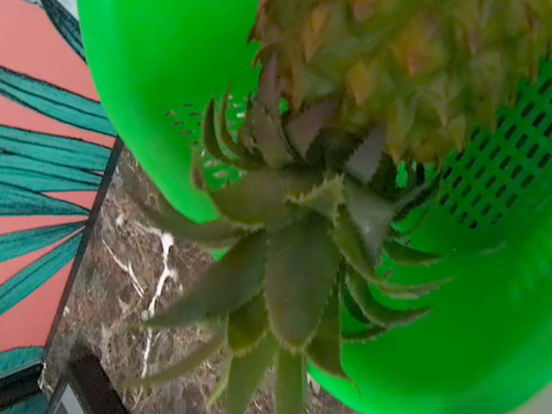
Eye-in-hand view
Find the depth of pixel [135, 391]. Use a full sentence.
In camera coordinates, pixel [135, 391] has a depth of 50.8 cm.
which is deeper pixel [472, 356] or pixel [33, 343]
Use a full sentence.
From the camera's viewpoint, the farther of pixel [472, 356] and pixel [33, 343] is pixel [33, 343].
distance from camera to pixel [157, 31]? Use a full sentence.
The depth of pixel [157, 31] is 23.9 cm.
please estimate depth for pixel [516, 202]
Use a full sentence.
Pixel [516, 202] has a depth from the camera of 20.8 cm.
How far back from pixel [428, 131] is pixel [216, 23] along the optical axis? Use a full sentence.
The additional distance from the camera to pixel [216, 23], beyond pixel [428, 131], is 11.0 cm.
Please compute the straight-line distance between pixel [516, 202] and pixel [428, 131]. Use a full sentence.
The distance from pixel [516, 202] to pixel [428, 131] is 10.4 cm.
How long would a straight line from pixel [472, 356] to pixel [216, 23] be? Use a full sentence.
The distance from pixel [472, 356] to pixel [216, 23] is 19.0 cm.
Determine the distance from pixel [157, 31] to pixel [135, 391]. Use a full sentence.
The vector from pixel [157, 31] to pixel [135, 391] has a length of 38.1 cm.
